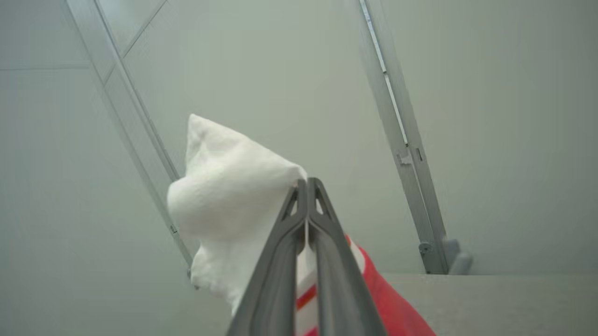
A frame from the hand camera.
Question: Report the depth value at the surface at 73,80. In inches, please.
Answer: Roughly 36.1 inches.

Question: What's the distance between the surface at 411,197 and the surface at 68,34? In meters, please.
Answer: Roughly 1.479 meters.

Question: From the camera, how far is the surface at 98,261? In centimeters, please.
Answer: Roughly 88.5 centimeters.

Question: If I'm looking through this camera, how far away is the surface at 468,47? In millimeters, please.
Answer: Roughly 454 millimeters.

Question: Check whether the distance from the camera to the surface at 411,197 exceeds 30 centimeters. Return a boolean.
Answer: True

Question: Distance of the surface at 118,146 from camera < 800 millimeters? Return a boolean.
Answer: False

